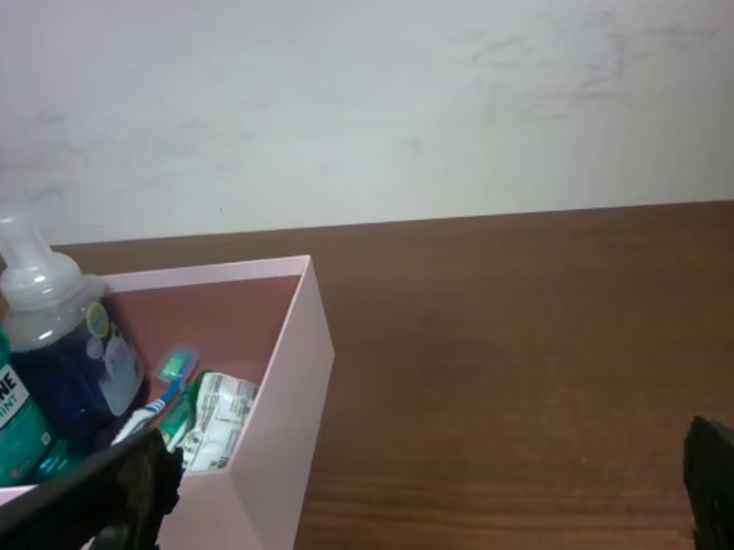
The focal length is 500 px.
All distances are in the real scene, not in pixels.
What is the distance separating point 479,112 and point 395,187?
0.437 feet

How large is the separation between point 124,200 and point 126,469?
686 mm

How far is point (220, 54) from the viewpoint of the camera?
0.571 m

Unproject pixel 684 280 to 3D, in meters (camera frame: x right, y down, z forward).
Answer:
(0.284, 0.005, 0.420)

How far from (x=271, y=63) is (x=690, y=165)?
0.485m

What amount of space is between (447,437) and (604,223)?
13.82 inches

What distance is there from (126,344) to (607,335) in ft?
1.198

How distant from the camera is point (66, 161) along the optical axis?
2.227ft

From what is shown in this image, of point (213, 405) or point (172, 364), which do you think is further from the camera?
point (172, 364)

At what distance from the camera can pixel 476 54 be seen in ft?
1.693

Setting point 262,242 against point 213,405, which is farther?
point 262,242

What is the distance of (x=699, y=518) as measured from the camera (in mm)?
84

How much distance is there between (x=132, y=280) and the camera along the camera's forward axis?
1.295 ft

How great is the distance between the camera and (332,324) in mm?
452

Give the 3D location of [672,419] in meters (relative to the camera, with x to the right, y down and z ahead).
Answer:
(0.192, 0.091, 0.295)

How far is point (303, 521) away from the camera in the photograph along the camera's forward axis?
0.926ft

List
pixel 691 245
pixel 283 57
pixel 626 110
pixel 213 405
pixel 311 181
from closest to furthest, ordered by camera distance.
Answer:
pixel 213 405 < pixel 691 245 < pixel 626 110 < pixel 283 57 < pixel 311 181

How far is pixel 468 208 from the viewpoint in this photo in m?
0.604

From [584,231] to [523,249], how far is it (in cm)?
7.7

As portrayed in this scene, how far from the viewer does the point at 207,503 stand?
8.34 inches

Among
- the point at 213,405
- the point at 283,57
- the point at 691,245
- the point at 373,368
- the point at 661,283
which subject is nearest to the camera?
the point at 213,405

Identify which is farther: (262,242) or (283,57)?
(262,242)

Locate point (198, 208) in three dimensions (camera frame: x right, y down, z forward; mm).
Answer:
(-222, -88, 677)
